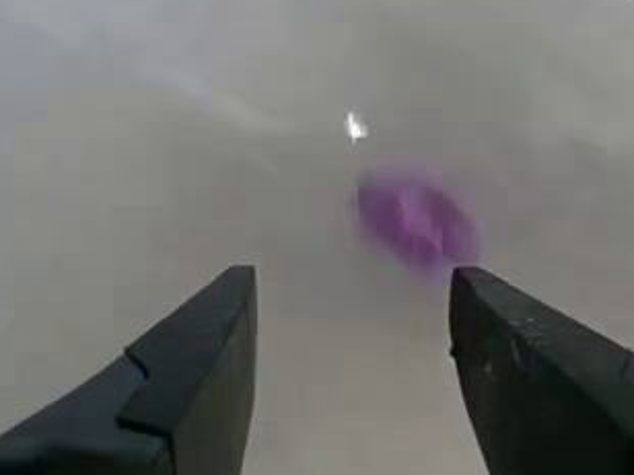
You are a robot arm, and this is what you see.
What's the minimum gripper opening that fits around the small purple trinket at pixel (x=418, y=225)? around 14 mm
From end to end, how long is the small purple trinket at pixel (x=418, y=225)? around 24 mm
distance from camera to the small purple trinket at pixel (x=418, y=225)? around 119 mm
